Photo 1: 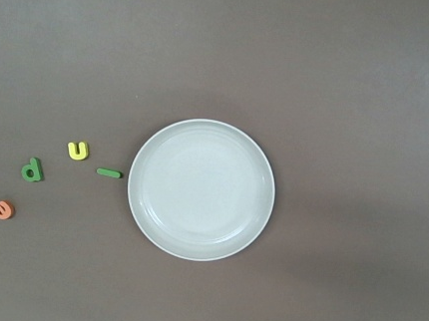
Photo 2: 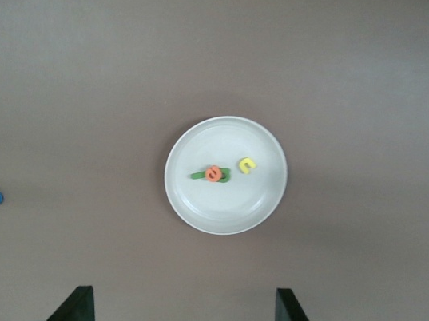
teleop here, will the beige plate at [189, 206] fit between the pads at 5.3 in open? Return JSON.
{"result": false}
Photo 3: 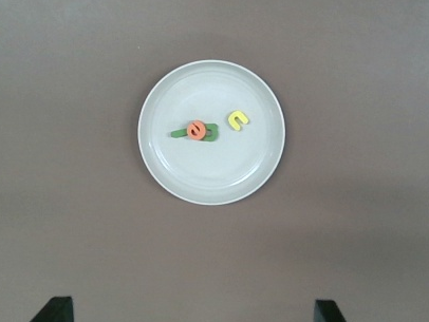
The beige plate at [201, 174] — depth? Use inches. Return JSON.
{"result_in": 23.0}
